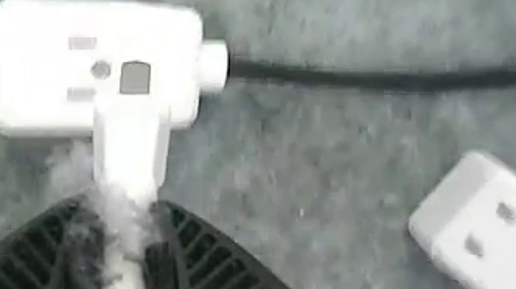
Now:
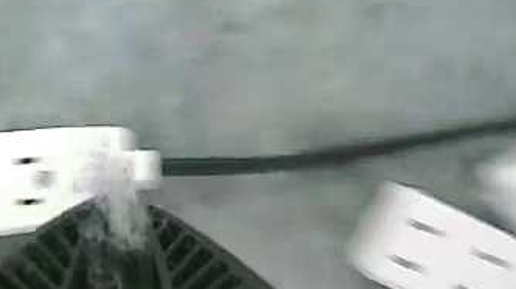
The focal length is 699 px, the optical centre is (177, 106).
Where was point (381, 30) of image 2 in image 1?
out of view
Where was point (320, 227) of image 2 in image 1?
[377, 176]
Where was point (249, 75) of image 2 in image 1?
out of view
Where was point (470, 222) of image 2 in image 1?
out of view
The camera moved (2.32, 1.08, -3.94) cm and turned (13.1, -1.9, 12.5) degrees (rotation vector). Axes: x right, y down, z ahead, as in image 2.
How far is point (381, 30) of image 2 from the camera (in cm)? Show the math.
Same point in image 1: out of view, so can't triangulate
Depth by eye: about 22.4 cm
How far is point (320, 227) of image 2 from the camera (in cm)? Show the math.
Same point in image 1: (377, 176)
Lens distortion: small
Corrected for the turn = (377, 176) rotated by (-13.1, 1.9, -12.5) degrees = (441, 293)
Shift in x = 441 - 320 = 121 px
Pixels from centre = 441 - 177 = 264 px
Depth = (focal length * move right - pixels from centre * move ahead) / shift = (699 * 2.32 - 264 * (-3.94)) / 121 = (1621.68 - (-1040.16)) / 121 = 2661.84 / 121 = 22.0 cm
